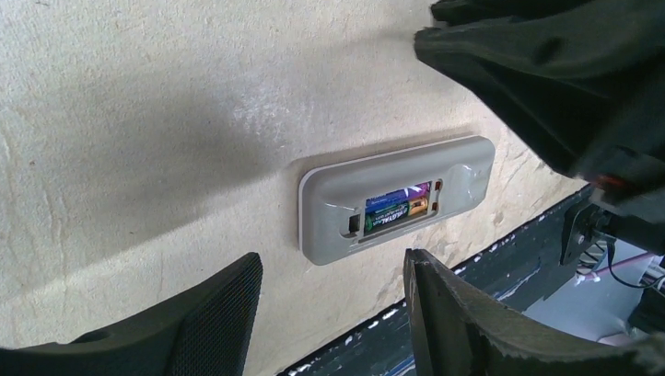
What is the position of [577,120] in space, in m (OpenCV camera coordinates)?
(0.076, -0.021, 0.117)

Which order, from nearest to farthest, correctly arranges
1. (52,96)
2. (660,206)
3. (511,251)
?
1. (660,206)
2. (52,96)
3. (511,251)

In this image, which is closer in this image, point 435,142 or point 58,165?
point 58,165

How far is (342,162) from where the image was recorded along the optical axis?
7.84 inches

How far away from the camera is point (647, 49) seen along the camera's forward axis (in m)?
0.064

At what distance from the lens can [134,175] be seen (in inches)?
5.81

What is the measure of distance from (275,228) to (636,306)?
857 mm

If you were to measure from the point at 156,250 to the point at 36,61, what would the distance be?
0.253 feet

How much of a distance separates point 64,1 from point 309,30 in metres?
0.082

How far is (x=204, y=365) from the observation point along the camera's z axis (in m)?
0.094

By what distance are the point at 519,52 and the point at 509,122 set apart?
1.88 inches

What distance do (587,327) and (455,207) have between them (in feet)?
1.713

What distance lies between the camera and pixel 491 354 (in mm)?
69

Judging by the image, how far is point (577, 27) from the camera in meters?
0.085

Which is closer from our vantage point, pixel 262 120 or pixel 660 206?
pixel 660 206

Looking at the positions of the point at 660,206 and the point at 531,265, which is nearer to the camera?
the point at 660,206

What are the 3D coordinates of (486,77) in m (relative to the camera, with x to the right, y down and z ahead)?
(0.056, -0.040, 0.140)

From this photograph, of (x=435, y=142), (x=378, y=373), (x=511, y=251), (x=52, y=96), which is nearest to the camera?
(x=52, y=96)

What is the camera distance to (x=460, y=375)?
89 mm

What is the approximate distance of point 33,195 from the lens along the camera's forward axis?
133 mm

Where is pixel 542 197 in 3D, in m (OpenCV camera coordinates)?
(0.187, 0.008, 0.340)

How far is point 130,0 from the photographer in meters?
0.127

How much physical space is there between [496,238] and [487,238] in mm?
14
